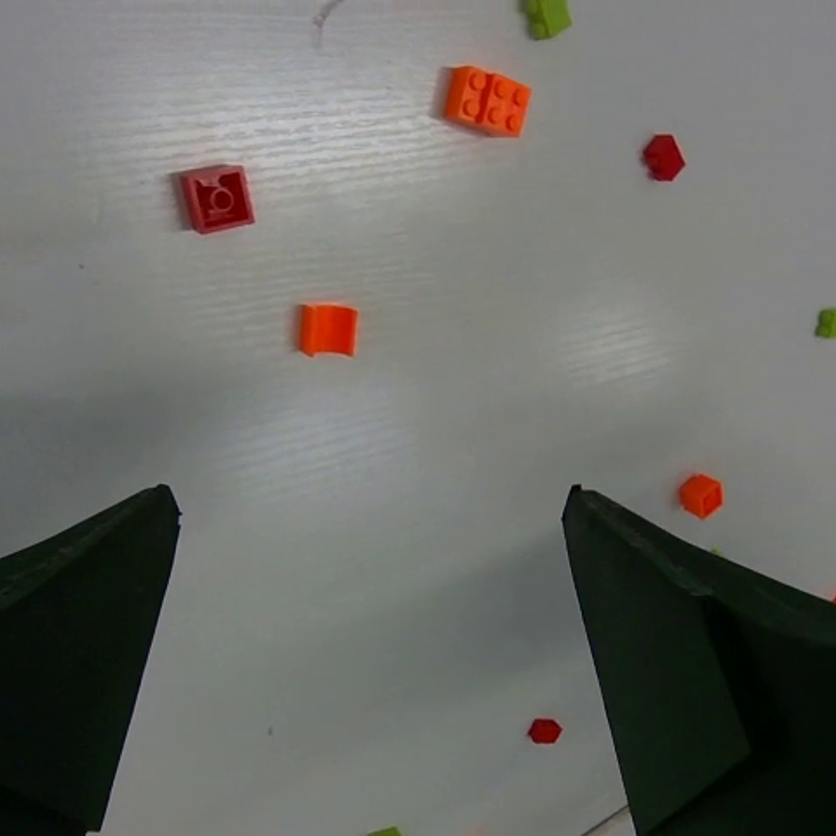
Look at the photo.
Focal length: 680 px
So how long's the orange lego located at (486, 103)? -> 0.026m
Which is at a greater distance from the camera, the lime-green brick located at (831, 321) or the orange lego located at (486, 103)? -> The lime-green brick
